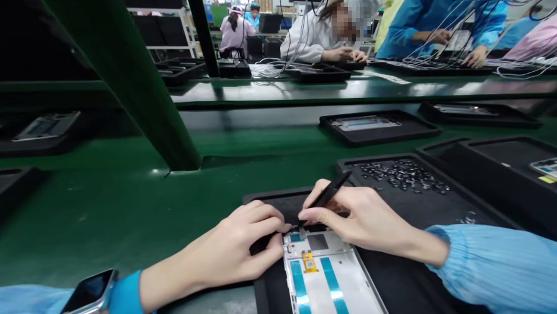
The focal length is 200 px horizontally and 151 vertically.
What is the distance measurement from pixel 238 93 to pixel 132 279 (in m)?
0.87

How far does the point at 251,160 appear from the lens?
0.35 m

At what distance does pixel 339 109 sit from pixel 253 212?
123.9cm

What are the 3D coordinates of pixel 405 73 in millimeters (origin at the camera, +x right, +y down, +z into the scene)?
(672, -581, 1064)

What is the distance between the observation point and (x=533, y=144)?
32.5 cm

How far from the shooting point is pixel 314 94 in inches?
47.27

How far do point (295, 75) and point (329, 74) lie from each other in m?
0.14

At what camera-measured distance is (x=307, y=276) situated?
171 millimetres

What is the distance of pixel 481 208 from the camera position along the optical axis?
0.830 ft

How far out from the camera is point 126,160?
353 mm

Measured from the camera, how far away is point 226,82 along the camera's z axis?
0.82 m

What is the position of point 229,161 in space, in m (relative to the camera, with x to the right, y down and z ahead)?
(-0.087, 0.011, 0.348)

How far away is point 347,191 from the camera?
0.17 m

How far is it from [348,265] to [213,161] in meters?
0.28

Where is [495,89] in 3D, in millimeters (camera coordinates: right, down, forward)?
(1265, -518, 1149)

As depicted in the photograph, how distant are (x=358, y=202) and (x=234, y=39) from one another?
367.0cm

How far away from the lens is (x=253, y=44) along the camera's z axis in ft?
9.18
